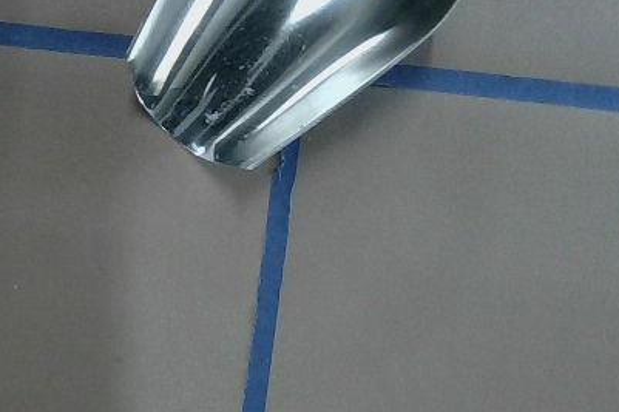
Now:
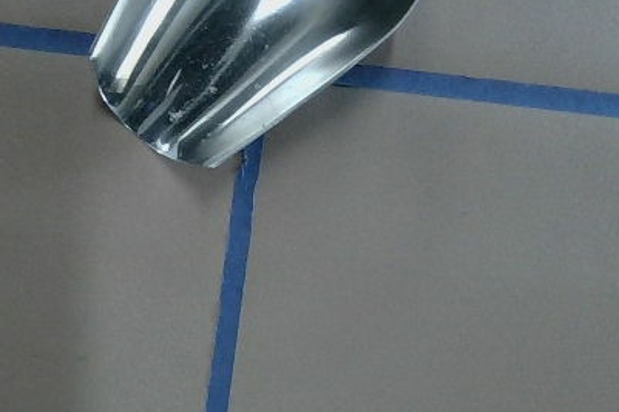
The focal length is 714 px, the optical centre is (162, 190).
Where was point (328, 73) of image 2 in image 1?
[366, 73]
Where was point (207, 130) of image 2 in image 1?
[244, 131]
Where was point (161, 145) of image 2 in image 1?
[197, 147]
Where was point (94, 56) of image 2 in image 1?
[131, 58]
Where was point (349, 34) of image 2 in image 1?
[388, 34]
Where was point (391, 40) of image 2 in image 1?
[431, 40]
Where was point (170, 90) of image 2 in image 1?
[206, 92]
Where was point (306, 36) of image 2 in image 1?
[344, 36]
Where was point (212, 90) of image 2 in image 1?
[248, 91]
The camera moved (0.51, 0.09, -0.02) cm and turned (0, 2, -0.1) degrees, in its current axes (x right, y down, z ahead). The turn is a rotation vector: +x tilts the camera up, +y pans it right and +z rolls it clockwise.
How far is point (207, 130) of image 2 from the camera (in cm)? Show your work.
Same point in image 1: (244, 131)
Lens distortion: small
With the camera's turn undone = (244, 131) rotated by (0, -2, 0.1) degrees = (219, 131)
Shift in x = 219 - 207 = 12 px
Pixels from centre = 219 - 162 = 57 px
Depth = (focal length * move right - pixels from centre * move ahead) / shift = (714 * 0.51 - 57 * (-0.02)) / 12 = (364.14 - (-1.14)) / 12 = 365.28 / 12 = 30.4 cm
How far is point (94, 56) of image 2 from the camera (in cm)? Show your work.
Same point in image 1: (131, 58)
Lens distortion: small
With the camera's turn undone = (131, 58) rotated by (0, -2, 0.1) degrees = (106, 58)
Shift in x = 106 - 94 = 12 px
Pixels from centre = 106 - 162 = -56 px
Depth = (focal length * move right - pixels from centre * move ahead) / shift = (714 * 0.51 - (-56) * (-0.02)) / 12 = (364.14 - 1.12) / 12 = 363.02 / 12 = 30.3 cm
